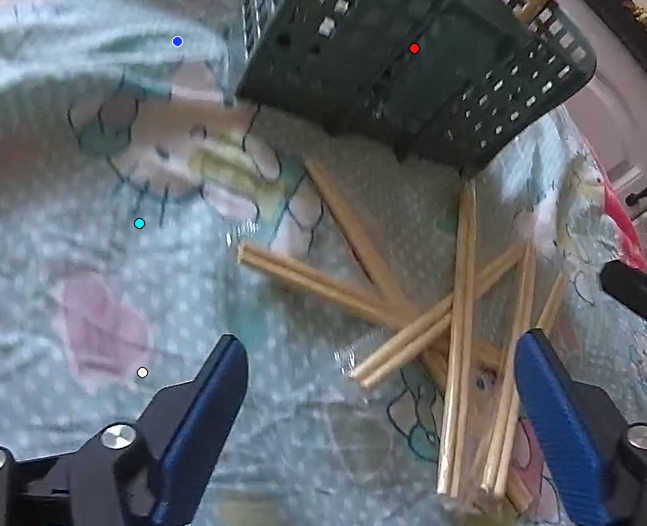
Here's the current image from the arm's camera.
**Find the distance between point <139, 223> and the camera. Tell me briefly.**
In camera coordinates, point <139, 223> has a depth of 15.6 centimeters.

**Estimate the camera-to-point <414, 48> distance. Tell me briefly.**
Looking through the camera, point <414, 48> is about 20.2 centimeters away.

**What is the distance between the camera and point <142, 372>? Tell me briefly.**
The camera sees point <142, 372> at a depth of 13.1 centimeters.

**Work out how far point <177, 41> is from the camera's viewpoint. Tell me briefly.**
Point <177, 41> sits 21.0 centimeters from the camera.

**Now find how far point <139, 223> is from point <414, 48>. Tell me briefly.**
Between point <414, 48> and point <139, 223>, the distance is 14.5 centimeters.

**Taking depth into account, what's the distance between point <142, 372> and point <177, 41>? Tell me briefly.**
Measured in 3D, the distance from point <142, 372> to point <177, 41> is 16.3 centimeters.

